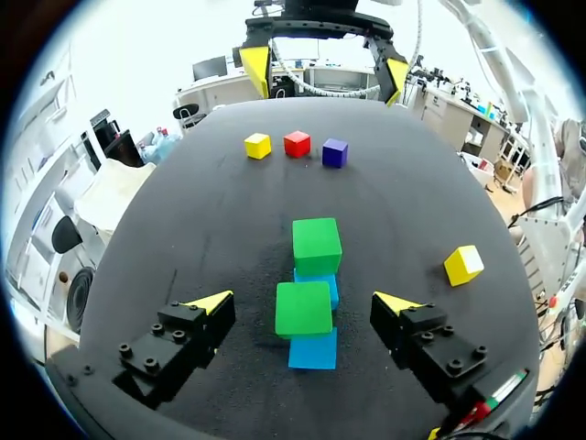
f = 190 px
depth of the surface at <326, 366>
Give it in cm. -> That's 10.1 cm.
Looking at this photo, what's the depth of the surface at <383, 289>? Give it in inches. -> Around 6.4 in.
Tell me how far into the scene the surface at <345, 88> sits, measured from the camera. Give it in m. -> Depth: 2.132 m.
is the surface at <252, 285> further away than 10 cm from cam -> Yes
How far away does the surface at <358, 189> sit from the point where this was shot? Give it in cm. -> Roughly 24.7 cm.
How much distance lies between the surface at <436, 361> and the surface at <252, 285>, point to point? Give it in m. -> About 0.160 m.
